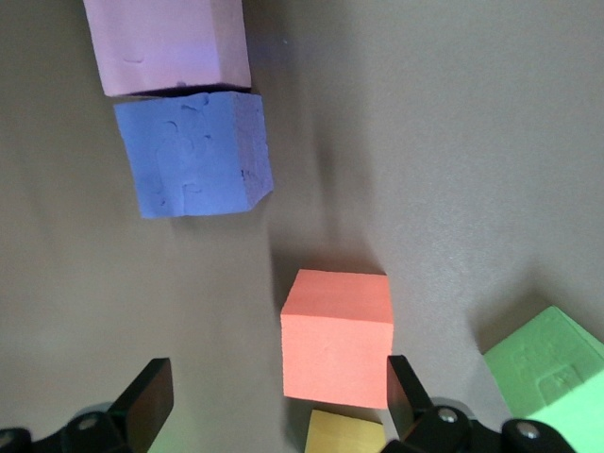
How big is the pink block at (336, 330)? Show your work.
True span ≈ 8.0 cm
Endpoints: (331, 402), (341, 273)
Span in the image = sqrt((341 - 331)^2 + (402 - 273)^2) = 129 px
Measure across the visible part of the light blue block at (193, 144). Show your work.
True span ≈ 5.8 cm
Endpoints: (187, 97), (202, 215)
Span in the image = sqrt((202 - 187)^2 + (215 - 97)^2) = 119 px
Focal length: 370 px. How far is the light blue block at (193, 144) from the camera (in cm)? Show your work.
Distance = focal length * true span / span in the image = 370 * 5.8 / 119 = 18.0 cm
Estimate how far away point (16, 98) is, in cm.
24.6
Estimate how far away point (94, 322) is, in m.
0.297
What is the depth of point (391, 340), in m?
0.199
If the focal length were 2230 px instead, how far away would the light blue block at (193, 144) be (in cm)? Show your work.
Distance = focal length * true span / span in the image = 2230 * 5.8 / 119 = 108.7 cm
